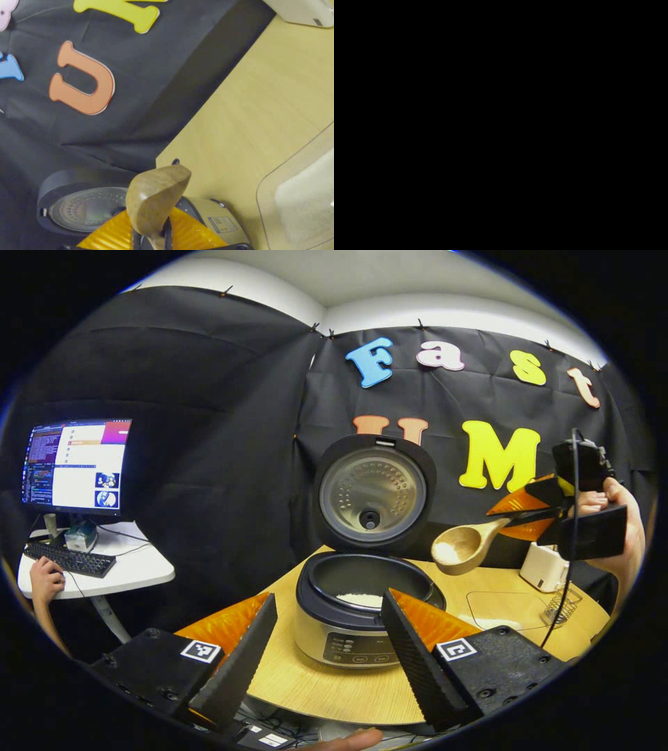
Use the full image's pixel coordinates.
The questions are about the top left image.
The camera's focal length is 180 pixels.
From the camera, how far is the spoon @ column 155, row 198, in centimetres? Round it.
That's 9 centimetres.
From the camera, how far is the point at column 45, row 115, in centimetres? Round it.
That's 77 centimetres.
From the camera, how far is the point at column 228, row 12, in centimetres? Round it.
That's 46 centimetres.
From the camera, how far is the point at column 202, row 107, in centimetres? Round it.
That's 73 centimetres.
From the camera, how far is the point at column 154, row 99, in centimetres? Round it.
That's 72 centimetres.
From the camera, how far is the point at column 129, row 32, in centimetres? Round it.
That's 53 centimetres.
